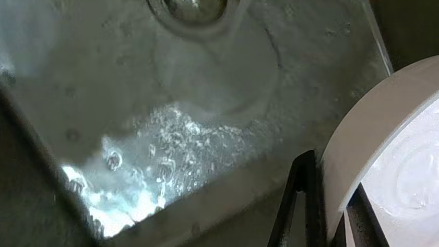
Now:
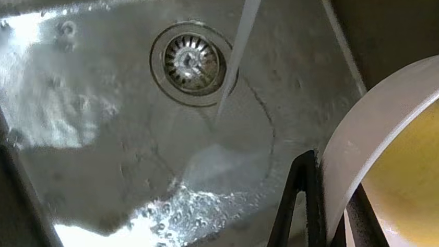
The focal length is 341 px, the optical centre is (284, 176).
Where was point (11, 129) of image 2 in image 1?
[2, 70]
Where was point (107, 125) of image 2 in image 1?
[105, 63]
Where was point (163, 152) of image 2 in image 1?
[167, 91]
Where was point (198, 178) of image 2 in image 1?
[206, 117]
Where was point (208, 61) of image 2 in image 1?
out of view
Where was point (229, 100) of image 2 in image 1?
[232, 31]
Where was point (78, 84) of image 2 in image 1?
[67, 17]
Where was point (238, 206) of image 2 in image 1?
[248, 144]
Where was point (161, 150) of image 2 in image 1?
[165, 89]
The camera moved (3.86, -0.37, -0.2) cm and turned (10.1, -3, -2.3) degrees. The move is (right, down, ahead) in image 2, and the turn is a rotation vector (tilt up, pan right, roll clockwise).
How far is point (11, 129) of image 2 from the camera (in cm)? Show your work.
In image 1: (2, 70)
Lens distortion: small
With the camera's turn undone = (2, 70) rotated by (-10.1, 3, 2.3) degrees = (44, 126)
Disparity in x = 44 - 11 = 33 px
Pixels from centre = 44 - 284 = -240 px
Depth = (focal length * move right - pixels from centre * move ahead) / disparity = (341 * 3.86 - (-240) * (-0.2)) / 33 = (1316.26 - 48) / 33 = 1268.26 / 33 = 38.4 cm
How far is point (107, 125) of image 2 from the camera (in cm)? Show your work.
In image 1: (105, 63)
Lens distortion: small
With the camera's turn undone = (105, 63) rotated by (-10.1, 3, 2.3) degrees = (137, 122)
Disparity in x = 137 - 107 = 30 px
Pixels from centre = 137 - 284 = -147 px
Depth = (focal length * move right - pixels from centre * move ahead) / disparity = (341 * 3.86 - (-147) * (-0.2)) / 30 = (1316.26 - 29.4) / 30 = 1286.86 / 30 = 42.9 cm
